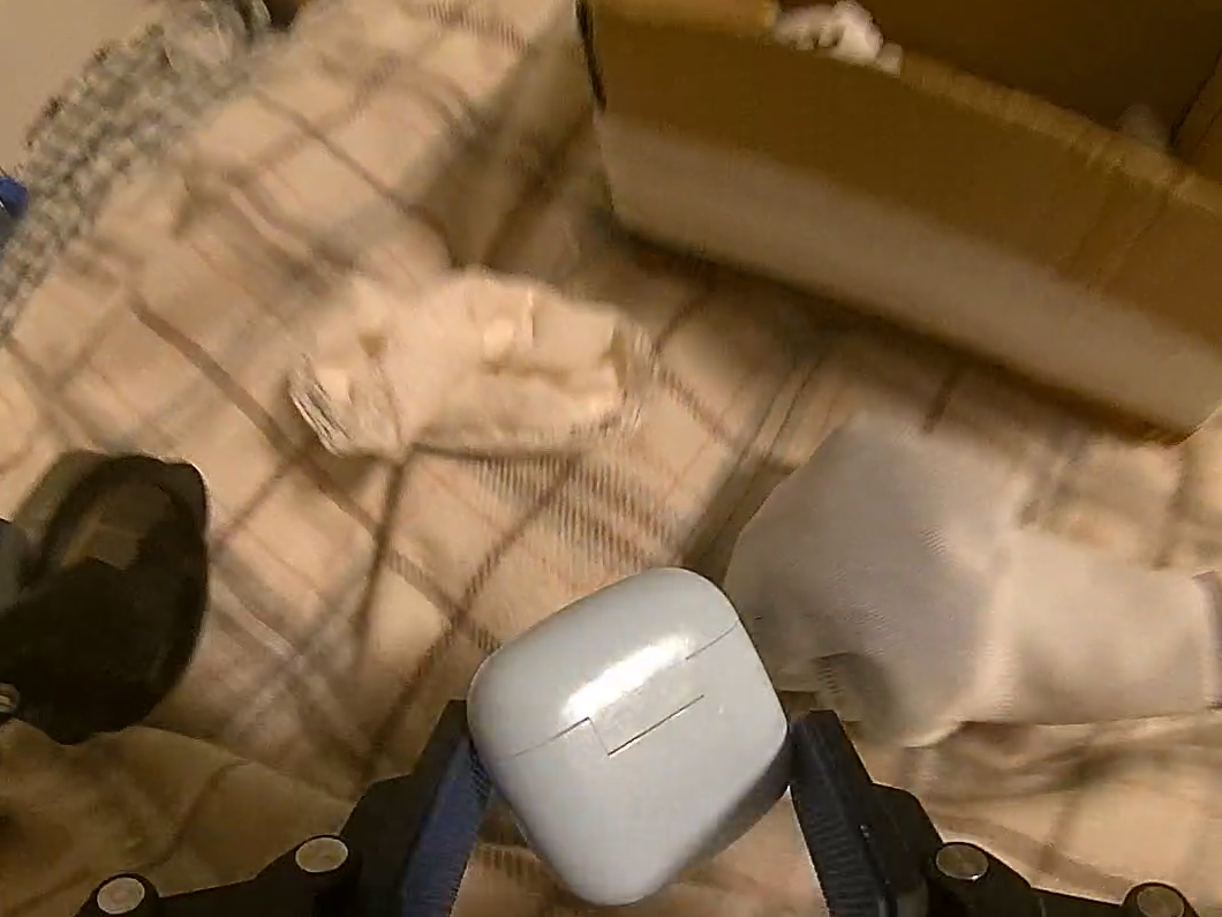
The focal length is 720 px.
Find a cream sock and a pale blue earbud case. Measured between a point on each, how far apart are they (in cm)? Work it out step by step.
Cream sock: at (461, 375), depth ≈ 18.5 cm
Pale blue earbud case: at (631, 729), depth ≈ 10.0 cm
Difference across the image ≈ 8.4 cm
Depth difference = 18.5 - 10.0 = 8.5 cm
Distance = √(difference across the image² + depth difference²) = √(8.4² + 8.5²) = 12.0 cm
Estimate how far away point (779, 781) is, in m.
0.109
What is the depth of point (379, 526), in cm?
18.6
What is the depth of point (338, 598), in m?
0.179
